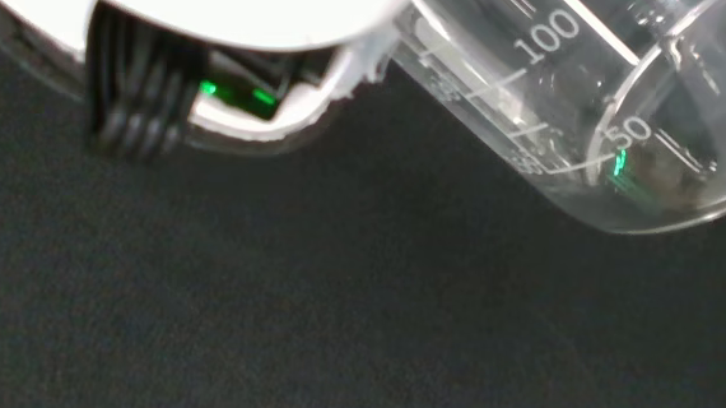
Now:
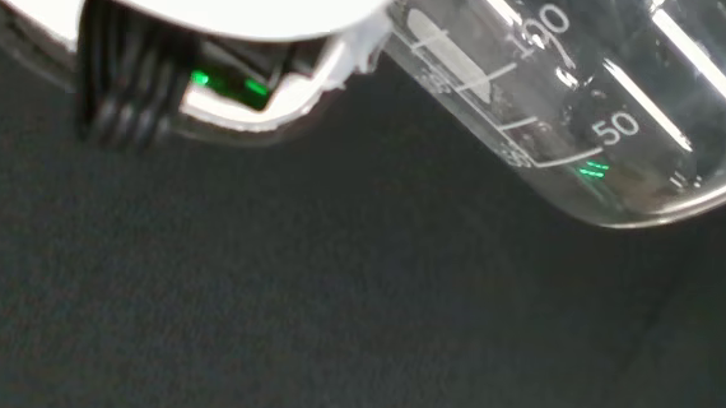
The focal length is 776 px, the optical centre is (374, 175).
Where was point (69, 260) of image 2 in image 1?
[65, 365]
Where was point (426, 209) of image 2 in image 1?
[477, 305]
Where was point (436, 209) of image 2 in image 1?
[489, 305]
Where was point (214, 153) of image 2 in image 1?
[224, 243]
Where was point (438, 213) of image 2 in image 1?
[493, 310]
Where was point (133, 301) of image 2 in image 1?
out of view
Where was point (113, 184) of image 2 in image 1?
[114, 279]
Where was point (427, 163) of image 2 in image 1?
[474, 251]
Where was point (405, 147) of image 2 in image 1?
[446, 232]
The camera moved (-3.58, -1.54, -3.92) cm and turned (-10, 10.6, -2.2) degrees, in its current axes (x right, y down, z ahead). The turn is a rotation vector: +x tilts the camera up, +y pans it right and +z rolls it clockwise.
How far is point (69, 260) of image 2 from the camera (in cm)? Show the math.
Match in image 1: (65, 365)
Lens distortion: small
Without the rotation = (65, 365) rotated by (10, -10.6, 2.2) degrees = (-111, 222)
Shift in x = -111 − 69 = -180 px
Pixels from centre = -111 − 374 = -485 px
Depth = (focal length × move right − pixels from centre × move ahead) ÷ shift = (776 × (-3.58) − (-485) × (-3.92)) ÷ (-180) = (-2778.08 − 1901.2) ÷ (-180) = -4679.28 ÷ (-180) = 26.0 cm
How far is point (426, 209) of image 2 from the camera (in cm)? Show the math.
Match in image 1: (477, 305)
Lens distortion: small
Without the rotation = (477, 305) rotated by (10, -10.6, 2.2) degrees = (330, 169)
Shift in x = 330 − 426 = -96 px
Pixels from centre = 330 − 374 = -44 px
Depth = (focal length × move right − pixels from centre × move ahead) ÷ shift = (776 × (-3.58) − (-44) × (-3.92)) ÷ (-96) = (-2778.08 − 172.48) ÷ (-96) = -2950.56 ÷ (-96) = 30.7 cm
